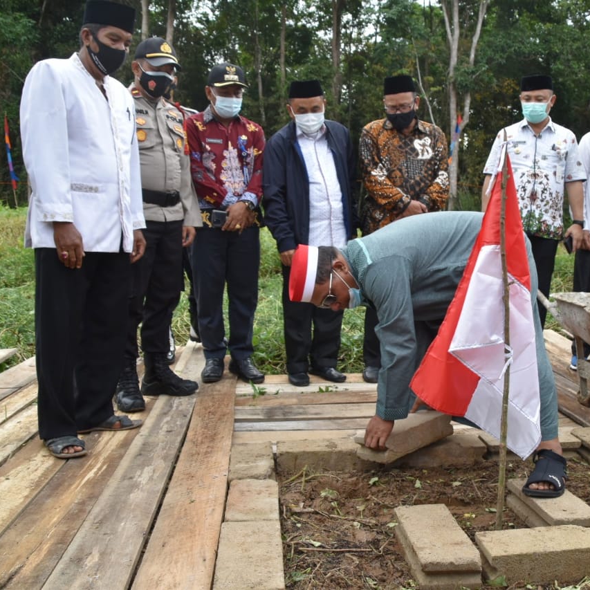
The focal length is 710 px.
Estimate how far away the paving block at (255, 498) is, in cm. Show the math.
Edge pixels: (226, 501), (279, 501)
Real size ≈ 21.2 cm
Size in the image = 279 - 226 = 53 px
Depth = focal length · real size / size in the image = 710 · 21.2 / 53 = 284.0 cm
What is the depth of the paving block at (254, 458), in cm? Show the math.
Edge pixels: (229, 462), (274, 462)
Real size ≈ 20.9 cm
Size in the image = 274 - 229 = 45 px
Depth = focal length · real size / size in the image = 710 · 20.9 / 45 = 329.8 cm
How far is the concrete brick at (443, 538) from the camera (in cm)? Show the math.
Edge pixels: (394, 510), (481, 571)
Real size ≈ 37.2 cm
Size in the image = √((481 - 394)² + (571 - 510)²) = 106 px
Depth = focal length · real size / size in the image = 710 · 37.2 / 106 = 249.2 cm
